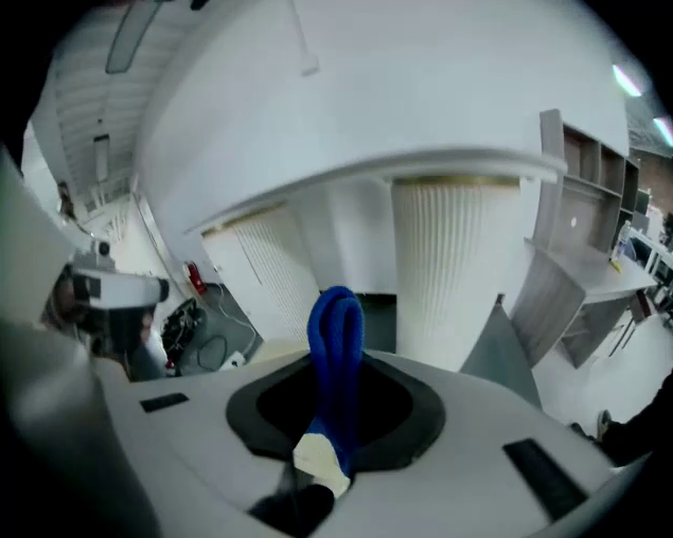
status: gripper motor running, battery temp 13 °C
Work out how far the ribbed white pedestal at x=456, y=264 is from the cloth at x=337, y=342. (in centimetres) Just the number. 26
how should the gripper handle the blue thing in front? Pinch it gently near the top of the fold and lift slowly, since it looks soft.
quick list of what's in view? folded blue item, ribbed white panels, grey desk with shelves, ceiling lights
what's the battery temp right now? 13 °C
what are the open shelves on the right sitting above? a grey desk
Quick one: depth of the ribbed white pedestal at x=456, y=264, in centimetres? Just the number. 24
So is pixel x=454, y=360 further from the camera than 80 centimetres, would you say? No
